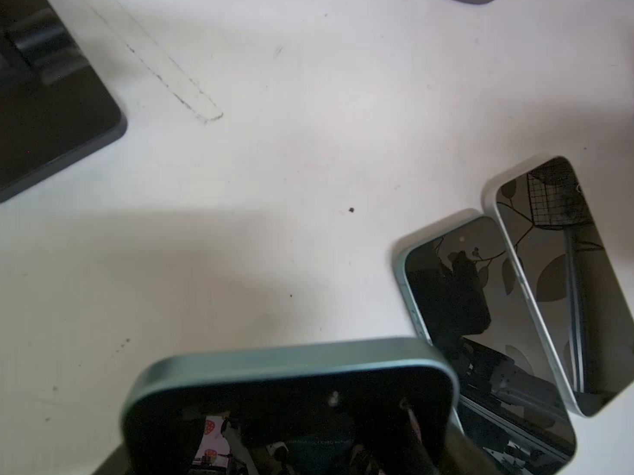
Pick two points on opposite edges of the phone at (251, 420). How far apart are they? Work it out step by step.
True size ~ 6.9 cm
Opposite edges: (121, 422), (448, 419)
Apparent size = sqrt((448 - 121)**2 + (422 - 419)**2) = 327 px
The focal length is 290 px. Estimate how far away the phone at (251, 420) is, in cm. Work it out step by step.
Distance = focal length * true size / apparent size = 290 * 6.9 / 327 = 6.1 cm
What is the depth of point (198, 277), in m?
0.14
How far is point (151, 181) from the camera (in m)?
0.14
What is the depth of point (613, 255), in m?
0.20
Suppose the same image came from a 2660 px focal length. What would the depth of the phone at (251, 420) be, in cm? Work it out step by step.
Distance = focal length * true size / apparent size = 2660 * 6.9 / 327 = 56.1 cm
